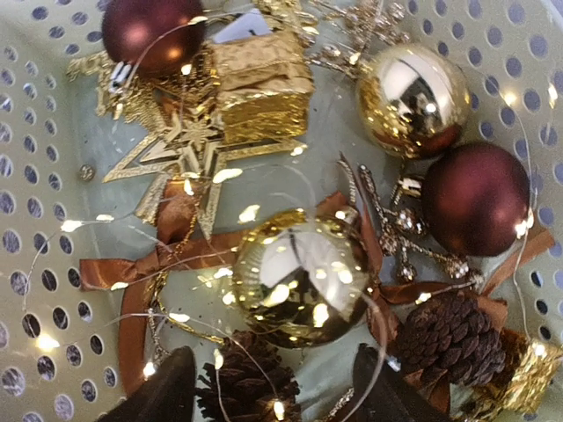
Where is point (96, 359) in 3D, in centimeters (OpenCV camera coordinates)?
(-7.2, 6.0, 9.8)

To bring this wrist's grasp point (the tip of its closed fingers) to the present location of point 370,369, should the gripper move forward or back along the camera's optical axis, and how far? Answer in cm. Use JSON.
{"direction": "back", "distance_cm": 1.9}

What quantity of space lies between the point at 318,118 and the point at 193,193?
0.214ft

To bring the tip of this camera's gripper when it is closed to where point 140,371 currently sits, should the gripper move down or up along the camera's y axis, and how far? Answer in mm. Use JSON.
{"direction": "down", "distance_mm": 20}

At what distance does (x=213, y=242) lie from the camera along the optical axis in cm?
12.4

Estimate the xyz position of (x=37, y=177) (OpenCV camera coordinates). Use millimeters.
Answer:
(-99, -15, 99)

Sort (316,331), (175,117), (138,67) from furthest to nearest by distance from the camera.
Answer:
1. (175,117)
2. (138,67)
3. (316,331)

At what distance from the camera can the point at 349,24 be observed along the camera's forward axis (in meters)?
0.133

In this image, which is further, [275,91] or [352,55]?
[352,55]

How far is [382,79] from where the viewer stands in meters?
0.103

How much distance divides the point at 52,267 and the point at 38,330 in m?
0.027

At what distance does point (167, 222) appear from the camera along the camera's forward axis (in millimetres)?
120

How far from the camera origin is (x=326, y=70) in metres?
0.136

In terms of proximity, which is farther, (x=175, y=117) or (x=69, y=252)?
(x=175, y=117)

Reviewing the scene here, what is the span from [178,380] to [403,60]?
0.434ft

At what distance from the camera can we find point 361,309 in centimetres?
9.1

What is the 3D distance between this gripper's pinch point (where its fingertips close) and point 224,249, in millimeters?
52

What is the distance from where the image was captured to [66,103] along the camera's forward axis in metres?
0.129

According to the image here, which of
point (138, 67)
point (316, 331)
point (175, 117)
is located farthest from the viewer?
point (175, 117)

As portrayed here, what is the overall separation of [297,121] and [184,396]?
103 millimetres

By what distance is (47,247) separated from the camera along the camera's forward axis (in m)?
0.096

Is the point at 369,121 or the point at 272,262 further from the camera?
the point at 369,121

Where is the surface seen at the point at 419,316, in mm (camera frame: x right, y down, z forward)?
(56, 40, 102)

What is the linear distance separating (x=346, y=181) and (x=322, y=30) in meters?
0.081

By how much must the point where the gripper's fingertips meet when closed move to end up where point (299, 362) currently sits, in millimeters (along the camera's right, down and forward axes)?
(11, 13, 25)

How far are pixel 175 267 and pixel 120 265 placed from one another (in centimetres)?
2.4

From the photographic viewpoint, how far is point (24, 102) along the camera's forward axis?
0.314ft
